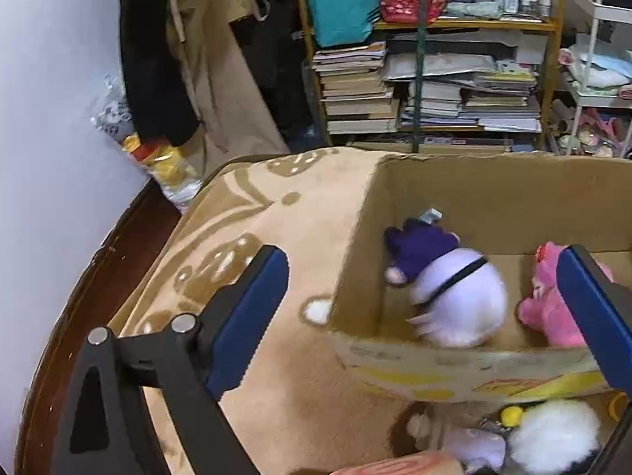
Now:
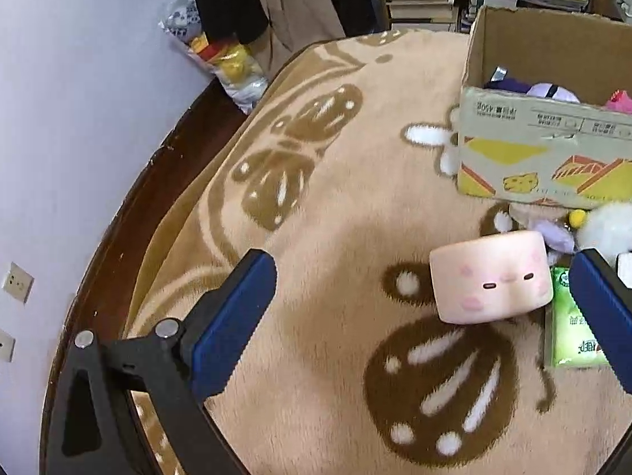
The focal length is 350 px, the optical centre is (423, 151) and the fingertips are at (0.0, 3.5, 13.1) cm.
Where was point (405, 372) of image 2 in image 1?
out of view
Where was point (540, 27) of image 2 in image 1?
[458, 174]
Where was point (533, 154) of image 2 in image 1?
[443, 380]
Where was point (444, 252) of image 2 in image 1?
out of view
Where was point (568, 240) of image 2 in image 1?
[496, 452]
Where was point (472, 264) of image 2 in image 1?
out of view
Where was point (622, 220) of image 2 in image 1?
[564, 428]
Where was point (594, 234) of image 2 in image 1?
[528, 446]
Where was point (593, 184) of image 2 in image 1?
[527, 390]
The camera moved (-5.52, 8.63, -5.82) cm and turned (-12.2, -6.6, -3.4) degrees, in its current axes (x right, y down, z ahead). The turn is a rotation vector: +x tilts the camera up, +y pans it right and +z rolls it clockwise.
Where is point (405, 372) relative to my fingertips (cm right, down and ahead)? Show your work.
In image 1: out of view, so can't triangulate
Depth by eye ~ 20.6 cm
Right of the camera ~ -1.2 cm
Down from the camera ~ 15.2 cm
Offset = (right, down, depth) - fingertips = (-1.2, 15.2, 20.6) - (0.0, 3.5, 13.1) = (-1.2, 11.7, 7.5) cm
If I closed now, would that point be between the fingertips? no
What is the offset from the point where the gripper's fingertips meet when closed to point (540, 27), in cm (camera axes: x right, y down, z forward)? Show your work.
In image 1: (458, 174)
Lens distortion: too large to triangulate
Depth by eye ~ 30.6 cm
Right of the camera ~ 11.2 cm
Down from the camera ~ -11.9 cm
Offset = (right, down, depth) - fingertips = (11.2, -11.9, 30.6) - (0.0, 3.5, 13.1) = (11.2, -15.4, 17.5) cm
If I closed now, would that point be between the fingertips? no
